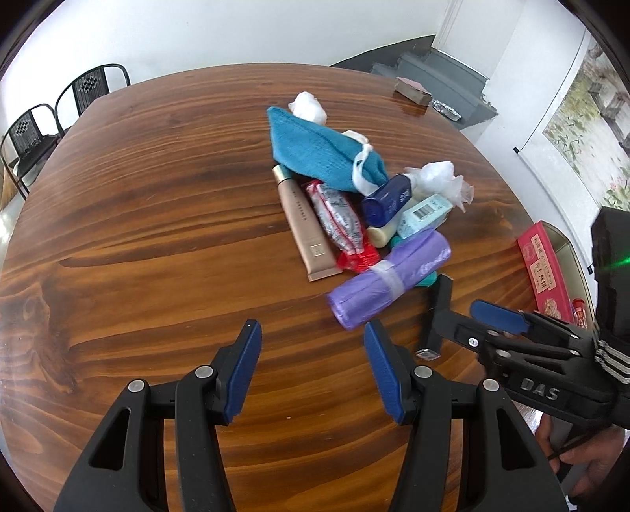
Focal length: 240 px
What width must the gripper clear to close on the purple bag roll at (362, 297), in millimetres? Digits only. 30
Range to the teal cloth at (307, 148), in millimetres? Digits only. 188
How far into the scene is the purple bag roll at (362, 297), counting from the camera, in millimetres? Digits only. 163
